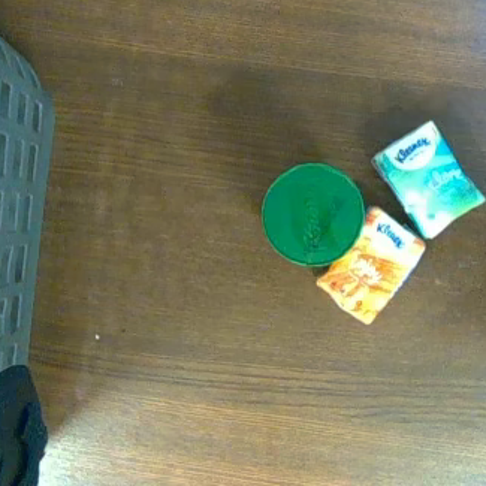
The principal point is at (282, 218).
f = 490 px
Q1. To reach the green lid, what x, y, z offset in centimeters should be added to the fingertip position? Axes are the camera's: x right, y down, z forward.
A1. [2.2, -3.9, 21.5]

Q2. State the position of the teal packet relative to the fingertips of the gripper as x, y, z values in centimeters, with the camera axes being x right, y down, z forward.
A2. [10.2, -7.3, 26.6]

